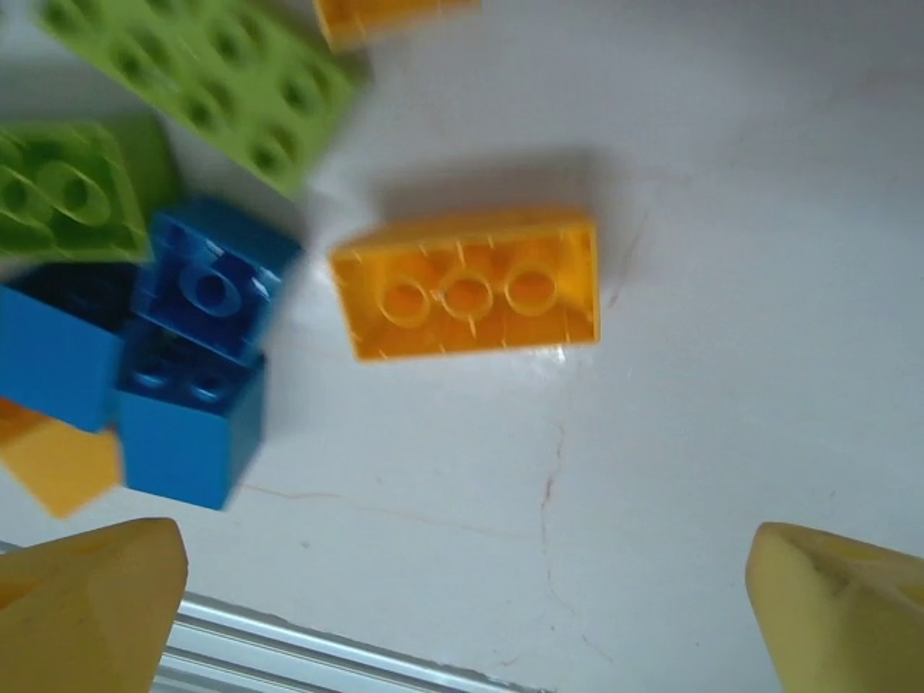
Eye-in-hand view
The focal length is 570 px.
- In the camera's view, which way would the blue bricks located at (x=195, y=311) need to slide to line up with the orange brick located at (x=464, y=296): right or left?
= right
- As a diptych made by cutting this image in two, which panel shows the blue bricks located at (x=195, y=311), left or right?
= left
